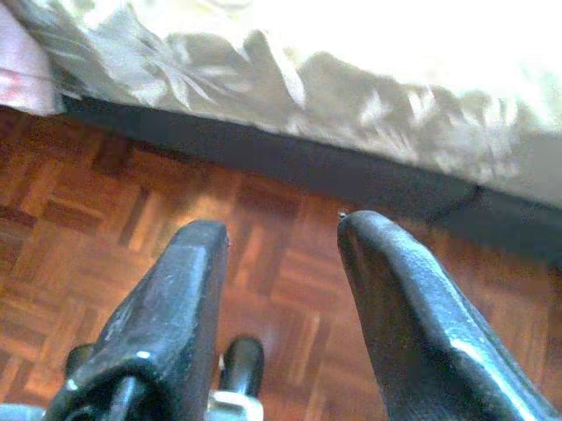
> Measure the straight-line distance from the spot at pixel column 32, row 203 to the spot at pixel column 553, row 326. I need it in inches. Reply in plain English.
The Euclidean distance from the spot at pixel column 32, row 203 to the spot at pixel column 553, row 326 measures 43.2 inches.
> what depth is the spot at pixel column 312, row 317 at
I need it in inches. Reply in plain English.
The camera is separated from the spot at pixel column 312, row 317 by 27.0 inches.
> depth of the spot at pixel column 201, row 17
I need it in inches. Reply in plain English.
Seen from the camera, the spot at pixel column 201, row 17 lies at a depth of 14.0 inches.
